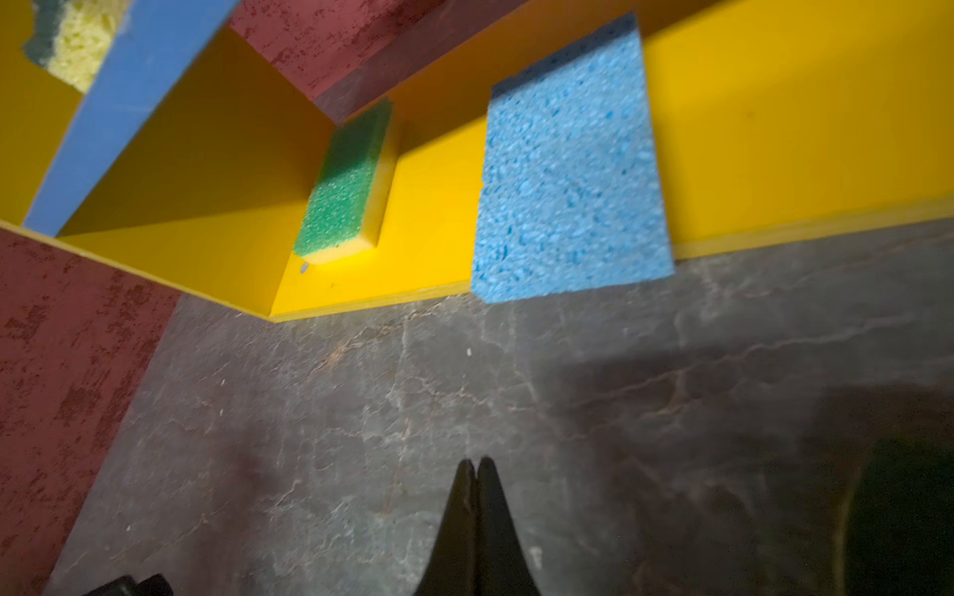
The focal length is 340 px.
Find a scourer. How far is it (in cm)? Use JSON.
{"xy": [339, 232], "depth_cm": 21.7}
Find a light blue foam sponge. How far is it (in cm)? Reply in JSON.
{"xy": [571, 214], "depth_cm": 13.1}
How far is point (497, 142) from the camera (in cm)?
17.1
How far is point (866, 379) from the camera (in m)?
0.092
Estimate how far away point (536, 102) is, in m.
0.165
